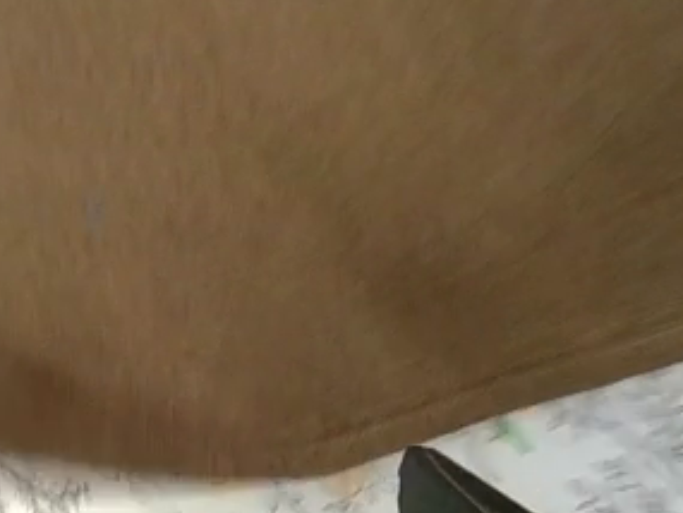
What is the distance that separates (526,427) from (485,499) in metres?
0.102

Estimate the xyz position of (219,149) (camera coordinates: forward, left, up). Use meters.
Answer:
(0.250, 0.033, 0.028)

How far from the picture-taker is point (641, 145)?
20.1cm

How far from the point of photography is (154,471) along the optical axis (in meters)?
0.272

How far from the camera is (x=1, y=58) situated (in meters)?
0.285

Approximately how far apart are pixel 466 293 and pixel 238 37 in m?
0.087

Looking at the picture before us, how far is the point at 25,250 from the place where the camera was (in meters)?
0.289

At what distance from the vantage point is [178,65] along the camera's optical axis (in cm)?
25.3

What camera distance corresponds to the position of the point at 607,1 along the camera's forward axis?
20.2 cm

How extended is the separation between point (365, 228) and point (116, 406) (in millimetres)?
100

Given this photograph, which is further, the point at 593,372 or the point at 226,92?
the point at 226,92

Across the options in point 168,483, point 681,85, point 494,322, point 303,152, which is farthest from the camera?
point 168,483

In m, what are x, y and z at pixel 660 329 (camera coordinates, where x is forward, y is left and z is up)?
(0.202, -0.064, -0.015)

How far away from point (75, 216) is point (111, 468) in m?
0.078

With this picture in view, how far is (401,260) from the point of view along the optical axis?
8.96 inches

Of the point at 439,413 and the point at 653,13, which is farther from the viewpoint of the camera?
the point at 439,413

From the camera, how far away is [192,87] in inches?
9.90

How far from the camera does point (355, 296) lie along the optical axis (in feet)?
0.770

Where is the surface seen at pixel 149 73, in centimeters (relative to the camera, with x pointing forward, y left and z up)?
(25.8, 5.3, 5.0)

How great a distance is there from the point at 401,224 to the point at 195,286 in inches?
2.52

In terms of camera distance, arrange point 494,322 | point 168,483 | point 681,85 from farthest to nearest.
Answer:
point 168,483
point 494,322
point 681,85

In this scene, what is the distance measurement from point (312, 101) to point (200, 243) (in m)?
0.050

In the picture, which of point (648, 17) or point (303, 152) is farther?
point (303, 152)
